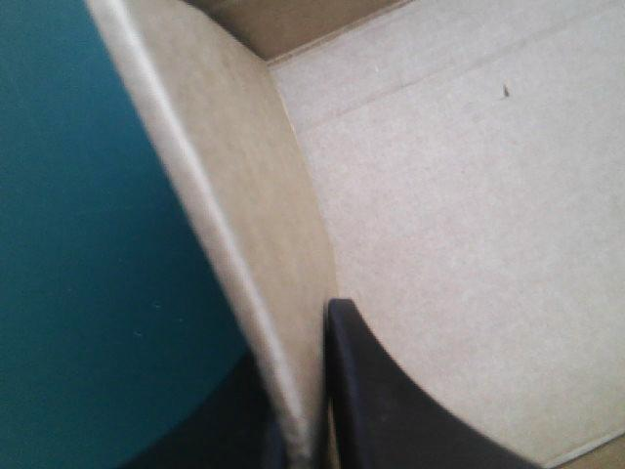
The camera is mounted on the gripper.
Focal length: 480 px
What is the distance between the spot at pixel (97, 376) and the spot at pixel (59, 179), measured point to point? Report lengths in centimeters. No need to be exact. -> The distance is about 8 cm.
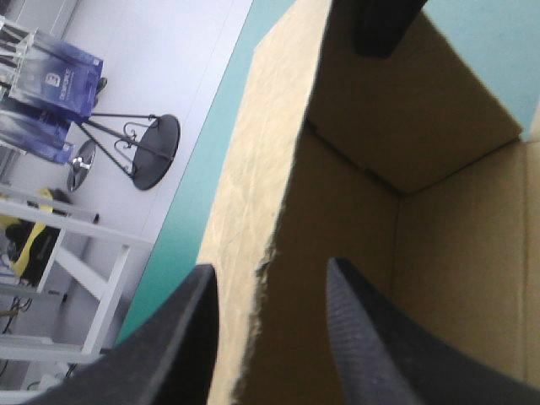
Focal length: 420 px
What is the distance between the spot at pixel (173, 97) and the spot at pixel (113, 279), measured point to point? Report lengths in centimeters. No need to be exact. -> The distance is about 138 cm.
